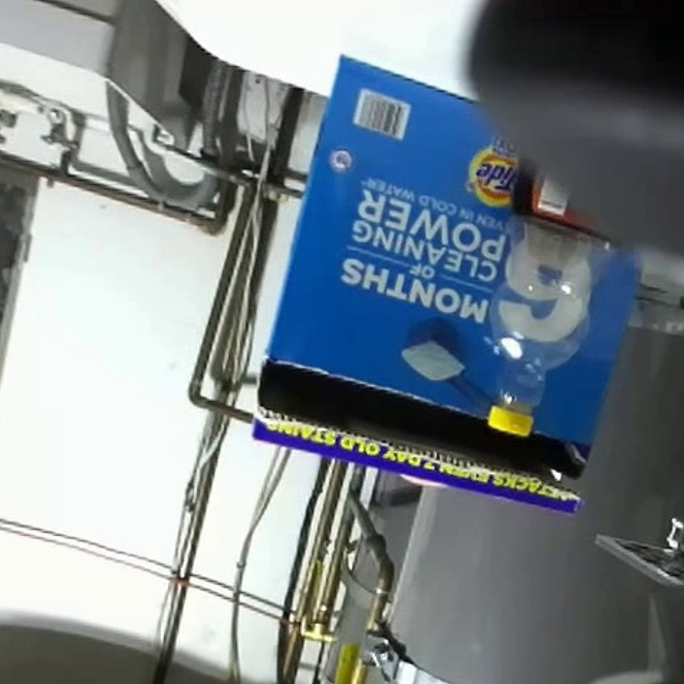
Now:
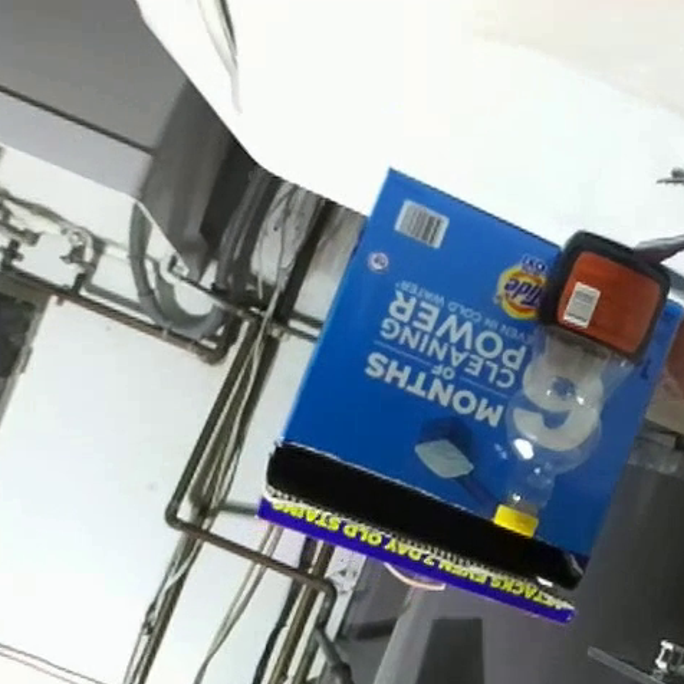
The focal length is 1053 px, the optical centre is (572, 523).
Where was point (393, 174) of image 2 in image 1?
[345, 61]
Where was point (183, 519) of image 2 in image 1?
[206, 397]
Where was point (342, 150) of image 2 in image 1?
[289, 40]
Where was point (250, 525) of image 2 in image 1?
hidden
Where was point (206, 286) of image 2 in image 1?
[194, 153]
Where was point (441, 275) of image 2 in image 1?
[408, 167]
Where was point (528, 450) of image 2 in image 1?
[516, 348]
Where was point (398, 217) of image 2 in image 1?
[356, 109]
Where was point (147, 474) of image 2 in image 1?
[166, 355]
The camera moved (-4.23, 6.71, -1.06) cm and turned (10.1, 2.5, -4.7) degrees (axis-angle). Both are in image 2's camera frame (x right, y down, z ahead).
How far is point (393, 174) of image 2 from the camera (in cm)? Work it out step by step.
Match in image 1: (345, 61)
Lens distortion: small
Corrected for the turn = (345, 61) rotated by (-10.1, -2.5, 4.7) degrees = (341, 248)
Shift in y = 248 - 174 = 74 px
Pixels from centre = 248 - 523 = -275 px
Depth = (focal length × move down - pixels from centre × move ahead) / shift = (1053 × 6.71 - (-275) × (-1.06)) / 74 = (7065.63 - 291.5) / 74 = 6774.13 / 74 = 91.5 cm
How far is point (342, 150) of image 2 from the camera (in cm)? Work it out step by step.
Match in image 1: (289, 40)
Lens distortion: small
Corrected for the turn = (289, 40) rotated by (-10.1, -2.5, 4.7) degrees = (290, 224)
Shift in y = 224 - 150 = 74 px
Pixels from centre = 224 - 523 = -299 px
Depth = (focal length × move down - pixels from centre × move ahead) / shift = (1053 × 6.71 - (-299) × (-1.06)) / 74 = (7065.63 - 316.94) / 74 = 6748.69 / 74 = 91.2 cm
